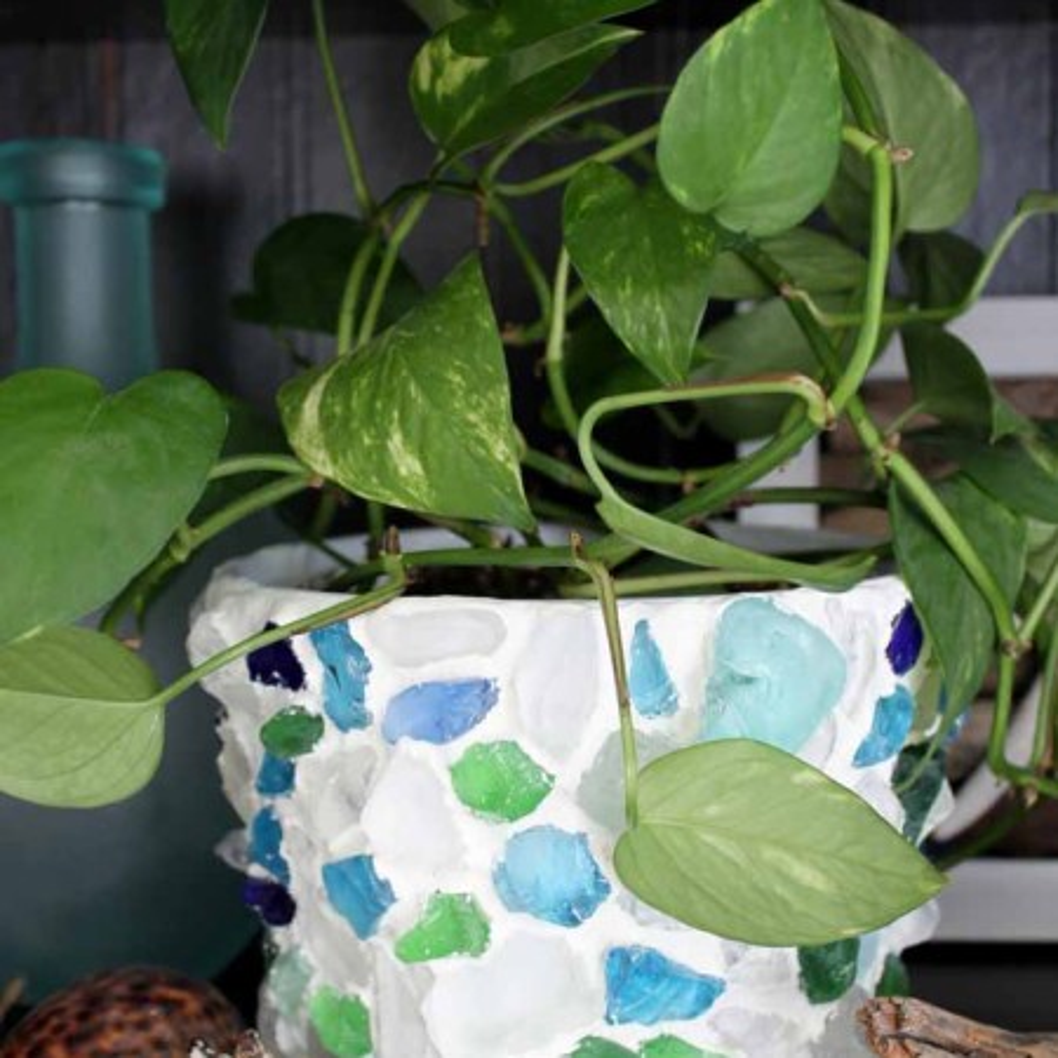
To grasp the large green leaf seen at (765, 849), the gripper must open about 3.6cm.
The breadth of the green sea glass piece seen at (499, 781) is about 2.0cm.
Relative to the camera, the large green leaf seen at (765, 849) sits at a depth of 49.9cm.
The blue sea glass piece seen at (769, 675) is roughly 2.8cm across.
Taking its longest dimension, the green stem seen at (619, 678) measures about 5.7cm.
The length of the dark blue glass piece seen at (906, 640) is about 1.5cm.
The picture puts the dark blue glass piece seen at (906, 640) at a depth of 56.3cm.
